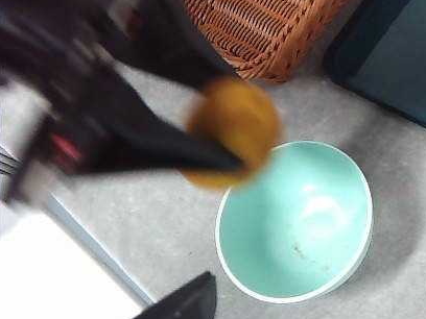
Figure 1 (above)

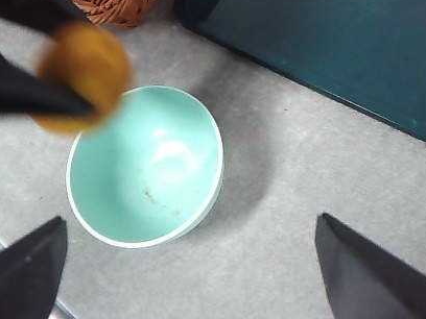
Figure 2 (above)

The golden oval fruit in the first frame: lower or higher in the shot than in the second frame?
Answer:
Lower
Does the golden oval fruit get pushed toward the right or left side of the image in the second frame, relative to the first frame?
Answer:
Left
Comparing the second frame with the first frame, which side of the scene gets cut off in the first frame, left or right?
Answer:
Right
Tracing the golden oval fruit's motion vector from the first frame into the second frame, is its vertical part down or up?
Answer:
Up
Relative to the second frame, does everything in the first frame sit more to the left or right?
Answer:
Right
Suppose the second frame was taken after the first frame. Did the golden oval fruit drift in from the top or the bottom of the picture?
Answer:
The bottom
